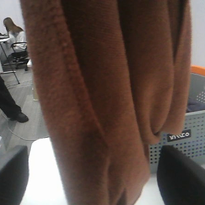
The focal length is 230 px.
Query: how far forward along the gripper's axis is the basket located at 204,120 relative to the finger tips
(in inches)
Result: About 13.3 inches
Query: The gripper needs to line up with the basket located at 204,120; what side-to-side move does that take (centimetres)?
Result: Right: 24.0 centimetres
